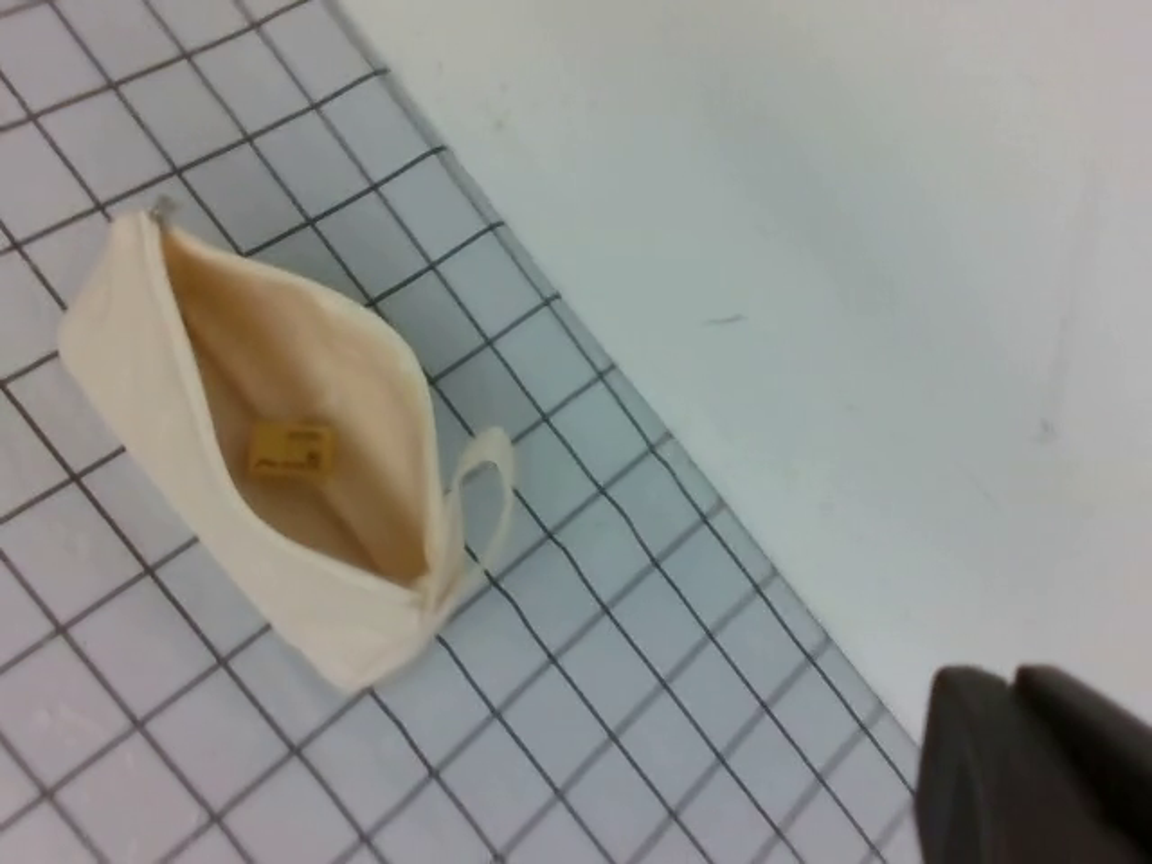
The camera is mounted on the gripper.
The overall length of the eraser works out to 3.6 centimetres.
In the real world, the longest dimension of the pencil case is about 17.5 centimetres.
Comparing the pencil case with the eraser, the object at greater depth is the eraser.
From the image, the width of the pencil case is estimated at 10.5 centimetres.
